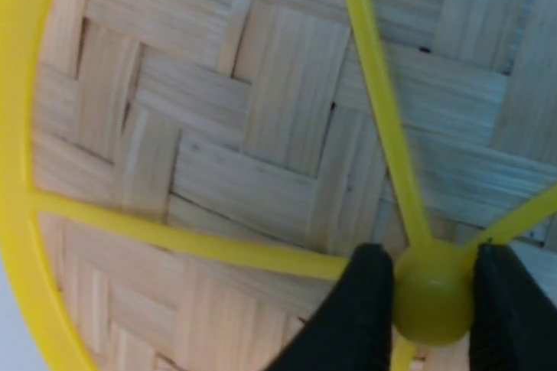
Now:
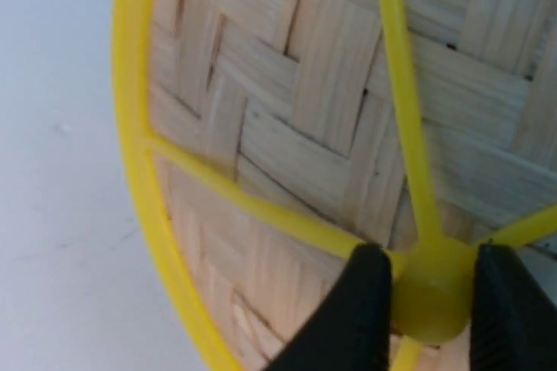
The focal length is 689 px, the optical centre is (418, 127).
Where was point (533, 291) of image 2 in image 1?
on the gripper
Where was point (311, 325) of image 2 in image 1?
on the gripper
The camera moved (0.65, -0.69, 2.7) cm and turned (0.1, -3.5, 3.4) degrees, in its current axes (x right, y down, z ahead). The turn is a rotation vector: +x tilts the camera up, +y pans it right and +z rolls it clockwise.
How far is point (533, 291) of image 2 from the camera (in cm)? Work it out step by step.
Match in image 1: it moves with the camera, so can't triangulate
Estimated depth ~ 9.8 cm
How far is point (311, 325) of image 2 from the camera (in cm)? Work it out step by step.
Match in image 1: it moves with the camera, so can't triangulate
Estimated depth ~ 8.8 cm
